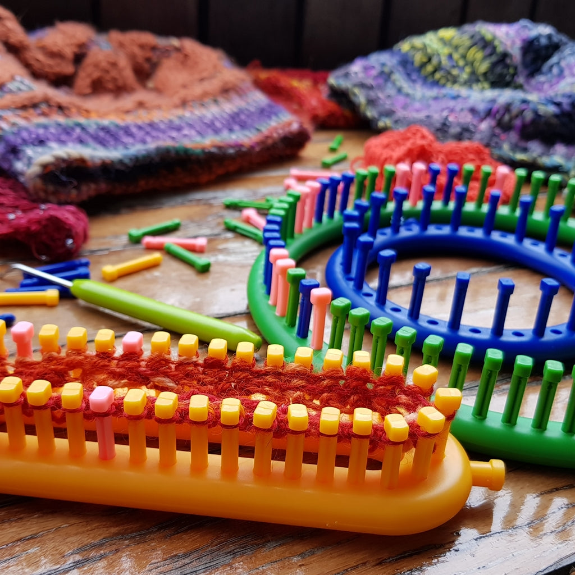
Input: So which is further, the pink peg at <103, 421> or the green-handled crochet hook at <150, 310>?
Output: green-handled crochet hook
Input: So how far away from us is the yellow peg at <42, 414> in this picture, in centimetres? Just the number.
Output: 33.1
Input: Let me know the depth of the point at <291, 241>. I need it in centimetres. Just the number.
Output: 49.3
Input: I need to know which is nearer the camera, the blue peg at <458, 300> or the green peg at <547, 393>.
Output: green peg
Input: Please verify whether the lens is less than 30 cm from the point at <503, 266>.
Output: Nope
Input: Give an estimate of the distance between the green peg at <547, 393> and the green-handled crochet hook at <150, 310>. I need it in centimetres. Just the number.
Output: 16.7
